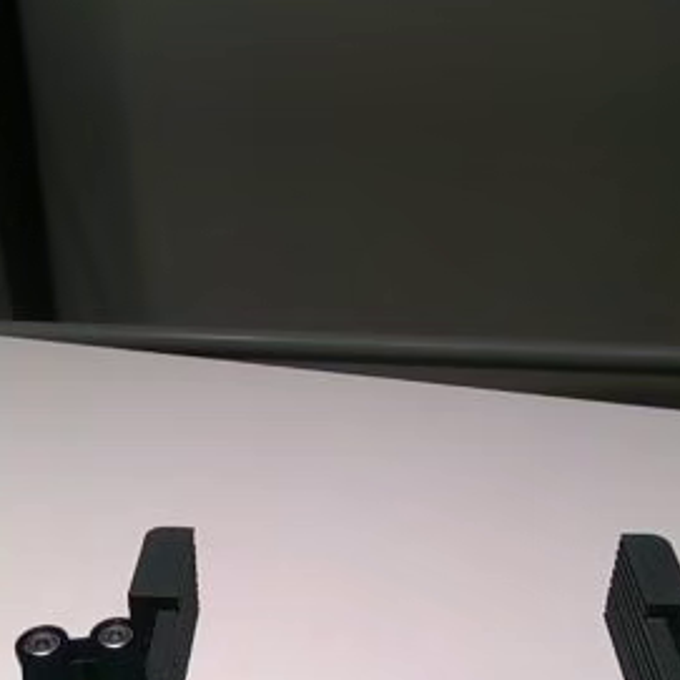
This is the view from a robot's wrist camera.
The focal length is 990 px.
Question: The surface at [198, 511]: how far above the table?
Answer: Its height is 0 cm.

